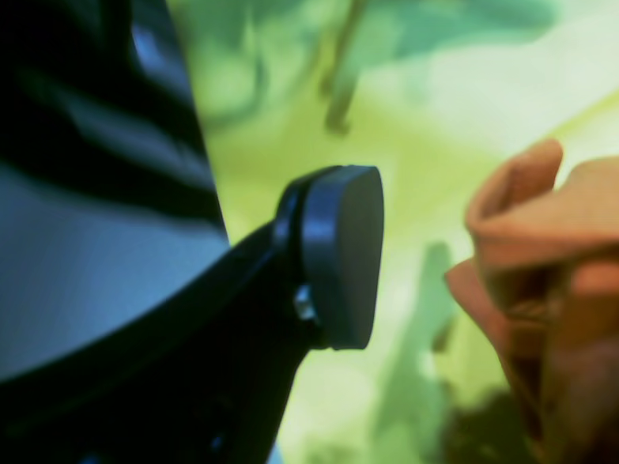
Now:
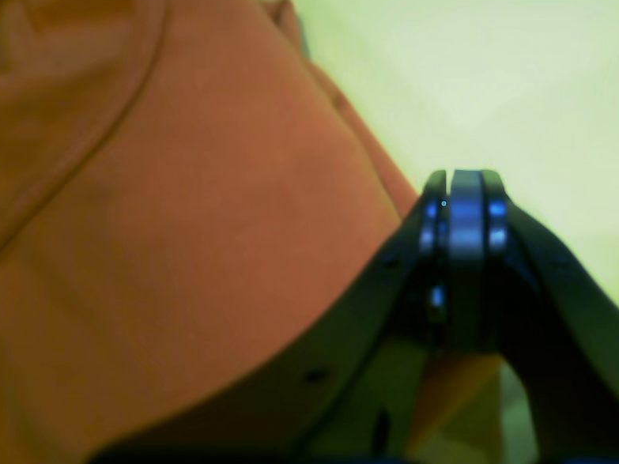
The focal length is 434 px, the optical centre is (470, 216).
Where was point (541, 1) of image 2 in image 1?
out of view
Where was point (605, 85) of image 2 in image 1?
out of view
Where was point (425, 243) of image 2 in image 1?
on the gripper
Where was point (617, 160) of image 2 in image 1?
out of view
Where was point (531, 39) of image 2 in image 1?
out of view
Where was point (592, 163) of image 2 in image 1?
out of view
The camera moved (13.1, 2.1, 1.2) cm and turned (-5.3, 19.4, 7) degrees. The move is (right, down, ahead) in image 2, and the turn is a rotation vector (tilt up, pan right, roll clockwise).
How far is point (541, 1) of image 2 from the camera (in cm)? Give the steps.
Same point in image 1: out of view, so can't triangulate
Depth by eye ≈ 18.6 cm
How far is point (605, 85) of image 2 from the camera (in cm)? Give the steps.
Same point in image 1: out of view, so can't triangulate
Depth by eye ≈ 18.1 cm
